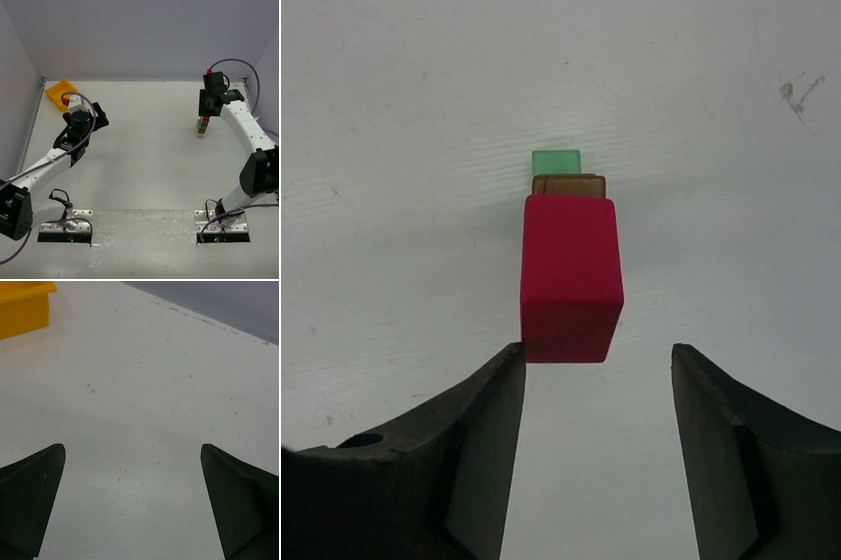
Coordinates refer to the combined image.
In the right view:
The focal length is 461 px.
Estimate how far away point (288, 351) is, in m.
0.304
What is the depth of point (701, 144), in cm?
32.1
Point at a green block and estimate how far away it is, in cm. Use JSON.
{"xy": [555, 160], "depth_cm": 28.2}
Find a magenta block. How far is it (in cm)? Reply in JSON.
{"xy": [571, 280], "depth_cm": 13.5}
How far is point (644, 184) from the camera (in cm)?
32.1
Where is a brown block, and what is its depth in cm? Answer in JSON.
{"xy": [569, 184], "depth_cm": 18.3}
